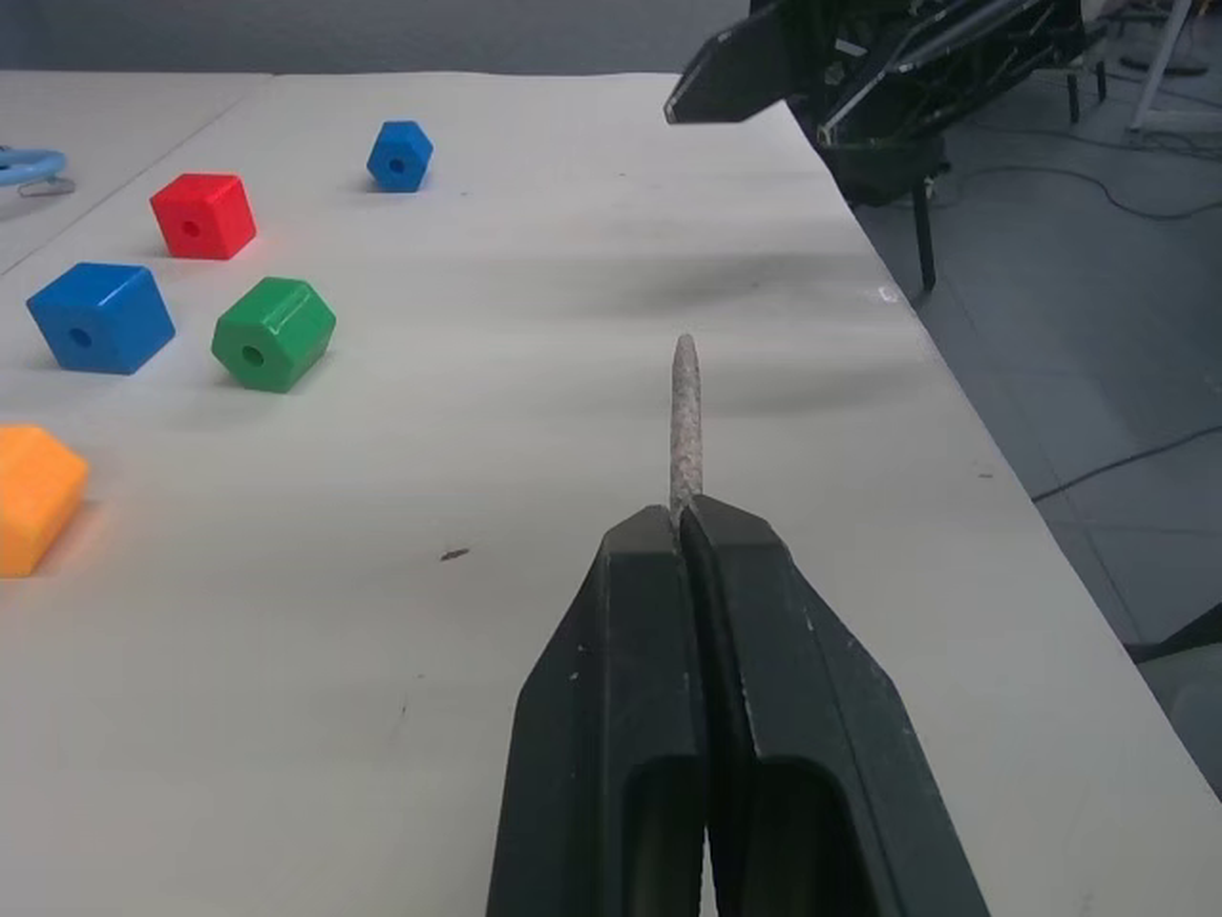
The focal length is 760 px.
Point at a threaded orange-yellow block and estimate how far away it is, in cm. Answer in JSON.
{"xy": [44, 476], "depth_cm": 19.9}
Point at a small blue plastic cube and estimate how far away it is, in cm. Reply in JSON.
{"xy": [104, 319], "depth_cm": 25.7}
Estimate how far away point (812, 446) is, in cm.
23.8
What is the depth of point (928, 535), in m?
0.208
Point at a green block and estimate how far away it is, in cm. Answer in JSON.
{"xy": [273, 335], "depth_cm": 24.6}
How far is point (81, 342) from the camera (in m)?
0.264
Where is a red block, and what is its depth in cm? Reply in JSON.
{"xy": [205, 220], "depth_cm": 33.1}
